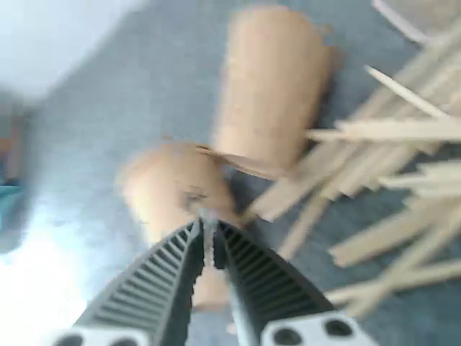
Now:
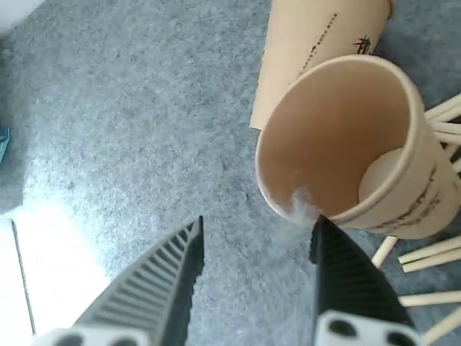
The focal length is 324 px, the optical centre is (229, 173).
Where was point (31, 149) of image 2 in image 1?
[37, 197]
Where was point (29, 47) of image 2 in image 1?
[51, 116]
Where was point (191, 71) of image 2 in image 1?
[166, 115]
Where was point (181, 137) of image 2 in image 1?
hidden
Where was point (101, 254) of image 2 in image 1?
[77, 282]
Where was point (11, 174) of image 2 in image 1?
[18, 218]
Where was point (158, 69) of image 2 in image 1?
[143, 117]
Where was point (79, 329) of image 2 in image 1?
on the gripper
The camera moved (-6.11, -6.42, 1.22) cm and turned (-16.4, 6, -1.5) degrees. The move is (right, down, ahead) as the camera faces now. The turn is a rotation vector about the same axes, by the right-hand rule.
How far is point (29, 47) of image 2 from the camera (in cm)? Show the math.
Same point in image 1: (51, 116)
Lens distortion: small
With the camera's turn undone = (51, 116) rotated by (16.4, -6, 1.5) degrees = (-16, -2)
Disparity in y = -2 - 47 = -49 px
Pixels from centre = -2 - 173 = -175 px
Depth = (focal length * move down - pixels from centre * move ahead) / disparity = (324 * (-6.42) - (-175) * 1.22) / (-49) = (-2080.08 - (-213.5)) / (-49) = -1866.58 / (-49) = 38.1 cm
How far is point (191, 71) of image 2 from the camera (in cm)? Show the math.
Same point in image 1: (166, 115)
Lens distortion: small
With the camera's turn undone = (166, 115) rotated by (16.4, -6, 1.5) degrees = (124, 5)
Disparity in x = 124 - 191 = -67 px
Pixels from centre = 124 - 229 = -105 px
Depth = (focal length * move right - pixels from centre * move ahead) / disparity = (324 * (-6.11) - (-105) * 1.22) / (-67) = (-1979.64 - (-128.1)) / (-67) = -1851.54 / (-67) = 27.6 cm
